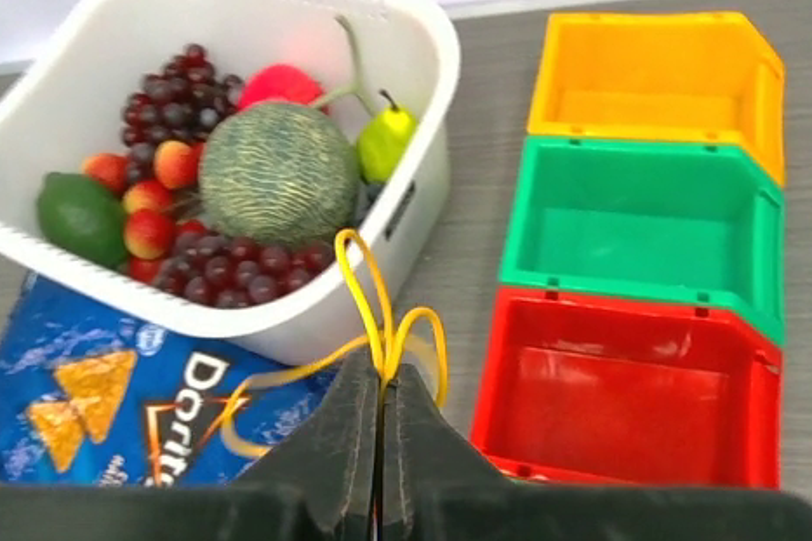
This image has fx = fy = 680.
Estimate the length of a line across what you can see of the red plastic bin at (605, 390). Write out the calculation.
Actual span: about 18.1 cm
Edge pixels: (482, 378), (780, 408)
Span in pixels = sqrt((780 - 482)^2 + (408 - 378)^2) = 300 px
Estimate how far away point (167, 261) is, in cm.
50.8
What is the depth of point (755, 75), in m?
0.51
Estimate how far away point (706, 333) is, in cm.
41.2
